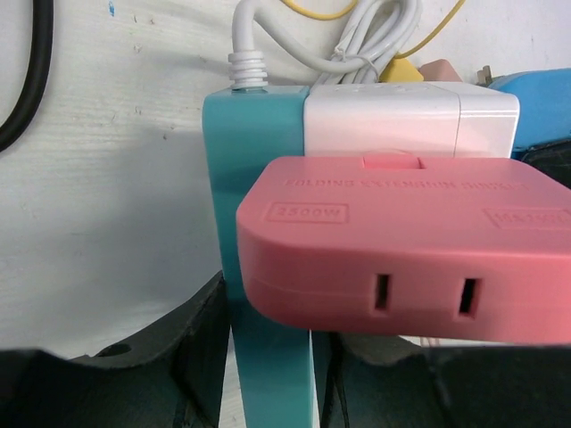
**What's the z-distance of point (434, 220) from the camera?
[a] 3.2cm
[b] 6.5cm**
b

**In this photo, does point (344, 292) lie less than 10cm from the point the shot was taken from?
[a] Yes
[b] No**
a

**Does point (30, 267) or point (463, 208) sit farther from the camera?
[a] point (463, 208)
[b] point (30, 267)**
b

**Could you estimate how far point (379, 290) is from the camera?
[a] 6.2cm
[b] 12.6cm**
a

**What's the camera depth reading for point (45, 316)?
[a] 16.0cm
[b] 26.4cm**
a

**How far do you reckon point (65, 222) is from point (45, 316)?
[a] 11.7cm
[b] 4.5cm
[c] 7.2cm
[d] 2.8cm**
b

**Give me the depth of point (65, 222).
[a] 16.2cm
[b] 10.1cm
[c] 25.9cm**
a

